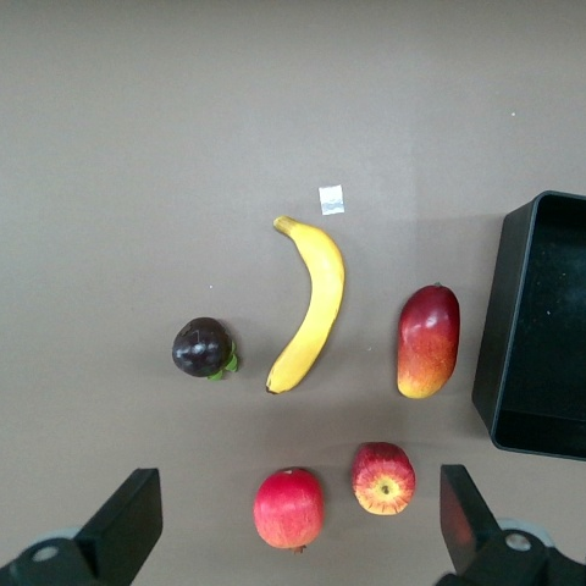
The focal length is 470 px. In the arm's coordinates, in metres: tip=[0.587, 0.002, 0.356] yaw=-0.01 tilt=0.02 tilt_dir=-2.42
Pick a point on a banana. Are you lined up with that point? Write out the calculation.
Banana: pixel (311, 305)
Going straight down, the gripper lands at: (328, 326)
Gap right in the picture ≈ -0.016 m
Gap up in the picture ≈ 0.021 m
Picture right, in the arm's axes = (cos(yaw), sin(yaw)) = (cos(-0.01), sin(-0.01)) = (1.000, -0.010)
Picture up, in the arm's axes = (-sin(yaw), cos(yaw)) = (0.010, 1.000)
Move = gap right · picture right + gap up · picture up = -0.016 · (1.000, -0.010) + 0.021 · (0.010, 1.000) = (-0.016, 0.021) m
Target = tip + move = (0.587, 0.002) + (-0.016, 0.021) = (0.571, 0.023) m
Length of the move = √((-0.016)² + 0.021²) = 0.026 m
Lined up (within 0.02 m)? 0.026 ≥ 0.02, so no
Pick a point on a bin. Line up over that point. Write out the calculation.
Bin: pixel (501, 305)
Going straight down, the gripper lands at: (328, 326)
Gap right in the picture ≈ 0.174 m
Gap up in the picture ≈ 0.021 m
Picture right, in the arm's axes = (cos(yaw), sin(yaw)) = (cos(-0.01), sin(-0.01)) = (1.000, -0.010)
Picture up, in the arm's axes = (-sin(yaw), cos(yaw)) = (0.010, 1.000)
Move = gap right · picture right + gap up · picture up = 0.174 · (1.000, -0.010) + 0.021 · (0.010, 1.000) = (0.174, 0.019) m
Target = tip + move = (0.587, 0.002) + (0.174, 0.019) = (0.761, 0.021) m
Length of the move = √(0.174² + 0.019²) = 0.175 m
Lined up already (within 0.02 m)? 0.175 ≥ 0.02, so no
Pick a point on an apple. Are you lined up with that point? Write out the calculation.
Apple: pixel (383, 477)
Going straight down, the gripper lands at: (328, 326)
Gap right in the picture ≈ 0.055 m
Gap up in the picture ≈ -0.151 m
Picture right, in the arm's axes = (cos(yaw), sin(yaw)) = (cos(-0.01), sin(-0.01)) = (1.000, -0.010)
Picture up, in the arm's axes = (-sin(yaw), cos(yaw)) = (0.010, 1.000)
Move = gap right · picture right + gap up · picture up = 0.055 · (1.000, -0.010) + (-0.151) · (0.010, 1.000) = (0.053, -0.152) m
Target = tip + move = (0.587, 0.002) + (0.053, -0.152) = (0.640, -0.150) m
Length of the move = √(0.053² + (-0.152)²) = 0.161 m
Lined up (within 0.02 m)? 0.161 ≥ 0.02, so no
